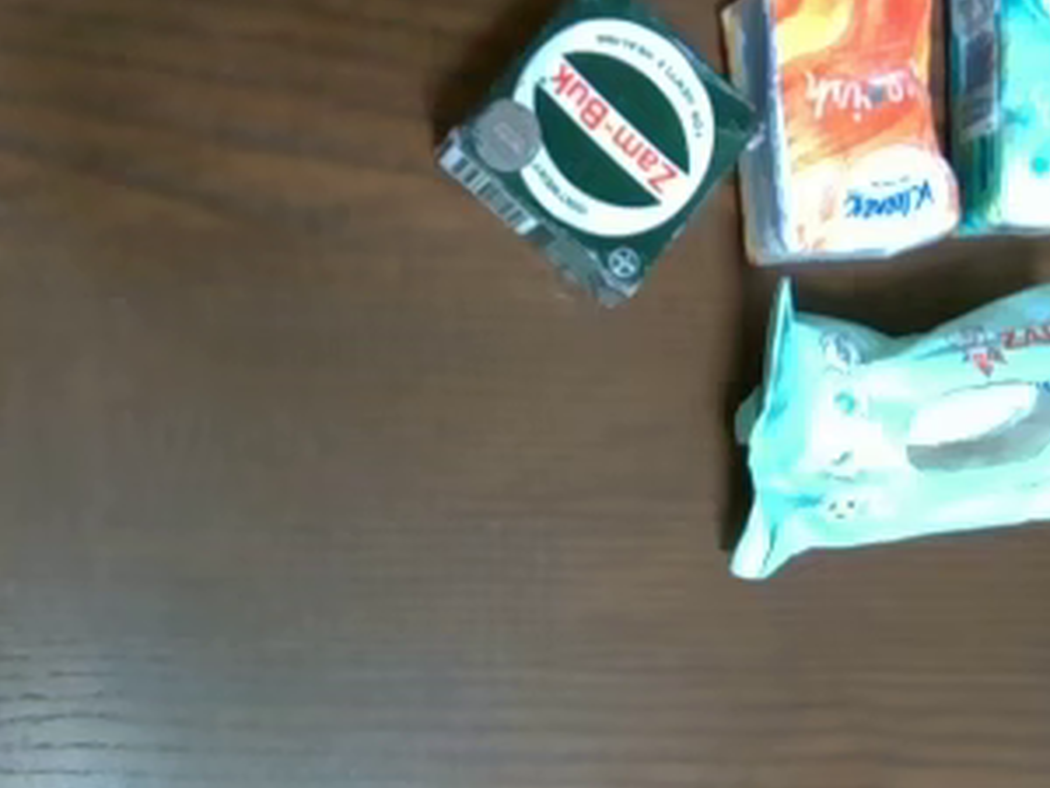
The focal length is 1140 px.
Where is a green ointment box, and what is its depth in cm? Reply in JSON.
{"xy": [603, 141], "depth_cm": 29.5}
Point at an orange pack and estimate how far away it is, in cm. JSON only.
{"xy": [827, 36], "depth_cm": 29.7}
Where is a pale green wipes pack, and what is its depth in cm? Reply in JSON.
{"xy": [922, 432], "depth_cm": 30.1}
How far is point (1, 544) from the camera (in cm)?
30.2
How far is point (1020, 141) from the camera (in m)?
0.310
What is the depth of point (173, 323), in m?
0.305
